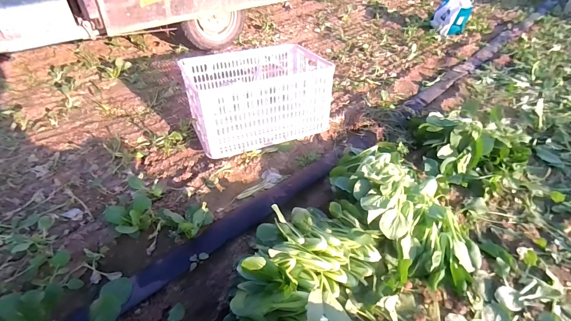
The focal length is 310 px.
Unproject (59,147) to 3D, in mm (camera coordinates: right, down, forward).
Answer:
(-1004, -56, 1363)

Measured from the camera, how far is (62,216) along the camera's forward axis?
1.059 metres

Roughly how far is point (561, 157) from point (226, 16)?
219.8 centimetres

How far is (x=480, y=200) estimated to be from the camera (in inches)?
43.13

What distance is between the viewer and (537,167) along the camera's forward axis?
134.1 centimetres

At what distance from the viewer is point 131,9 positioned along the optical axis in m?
1.815

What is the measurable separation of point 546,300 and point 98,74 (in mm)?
2459

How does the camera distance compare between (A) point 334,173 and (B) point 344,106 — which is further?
(B) point 344,106

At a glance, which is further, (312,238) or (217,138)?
(217,138)

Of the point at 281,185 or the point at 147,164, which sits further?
the point at 147,164

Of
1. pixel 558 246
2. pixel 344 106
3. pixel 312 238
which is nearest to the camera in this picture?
pixel 312 238

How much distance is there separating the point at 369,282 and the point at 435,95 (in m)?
1.392

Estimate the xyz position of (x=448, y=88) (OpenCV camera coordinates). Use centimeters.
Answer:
(101.1, -44.6, 190.4)

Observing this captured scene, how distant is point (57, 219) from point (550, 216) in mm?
1777

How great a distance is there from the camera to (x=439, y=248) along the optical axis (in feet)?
3.085

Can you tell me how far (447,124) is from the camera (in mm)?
1338

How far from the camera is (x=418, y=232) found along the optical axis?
964mm

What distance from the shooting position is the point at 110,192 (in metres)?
1.158

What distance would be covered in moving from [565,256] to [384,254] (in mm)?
609

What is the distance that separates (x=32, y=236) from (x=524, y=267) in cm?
155.1

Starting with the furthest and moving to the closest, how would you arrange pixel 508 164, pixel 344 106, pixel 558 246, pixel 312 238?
pixel 344 106 > pixel 508 164 > pixel 558 246 > pixel 312 238

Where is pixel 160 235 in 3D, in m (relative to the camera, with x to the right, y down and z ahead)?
(-0.424, 0.254, 1.038)

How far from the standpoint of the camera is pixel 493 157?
1269 millimetres
